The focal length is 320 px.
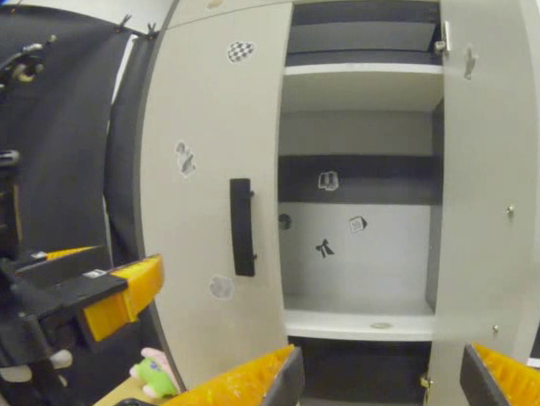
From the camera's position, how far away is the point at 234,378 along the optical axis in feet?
0.375

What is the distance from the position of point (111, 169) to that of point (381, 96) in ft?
3.304

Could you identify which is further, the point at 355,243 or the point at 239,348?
the point at 355,243

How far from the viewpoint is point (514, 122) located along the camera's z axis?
5.97 inches

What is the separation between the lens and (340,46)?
637 mm

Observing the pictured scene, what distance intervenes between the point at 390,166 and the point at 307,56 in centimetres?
36.8

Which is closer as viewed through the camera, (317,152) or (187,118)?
(187,118)

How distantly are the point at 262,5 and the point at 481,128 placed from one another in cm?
43.3

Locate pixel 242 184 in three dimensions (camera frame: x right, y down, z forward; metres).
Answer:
(-0.038, -0.027, 0.421)

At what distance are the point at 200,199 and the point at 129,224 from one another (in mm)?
751

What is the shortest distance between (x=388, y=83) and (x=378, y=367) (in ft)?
2.342

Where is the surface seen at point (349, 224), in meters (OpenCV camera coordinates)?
(0.186, 0.056, 0.722)

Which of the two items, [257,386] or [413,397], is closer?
[257,386]

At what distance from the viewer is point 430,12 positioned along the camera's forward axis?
400 millimetres

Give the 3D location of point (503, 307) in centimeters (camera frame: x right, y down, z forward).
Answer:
(15.3, 8.1, 15.8)

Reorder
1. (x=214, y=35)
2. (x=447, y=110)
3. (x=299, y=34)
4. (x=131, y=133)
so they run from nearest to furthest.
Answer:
(x=447, y=110) → (x=214, y=35) → (x=299, y=34) → (x=131, y=133)

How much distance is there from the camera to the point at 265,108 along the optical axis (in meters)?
0.440

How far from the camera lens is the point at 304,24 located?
1.713 feet

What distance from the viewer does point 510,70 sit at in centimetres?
14.9

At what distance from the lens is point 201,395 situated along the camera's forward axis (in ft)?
0.326

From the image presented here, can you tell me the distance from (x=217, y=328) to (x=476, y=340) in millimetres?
417

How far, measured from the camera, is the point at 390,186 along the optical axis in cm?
68.1

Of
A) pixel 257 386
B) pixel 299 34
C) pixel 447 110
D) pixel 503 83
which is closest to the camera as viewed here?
pixel 257 386
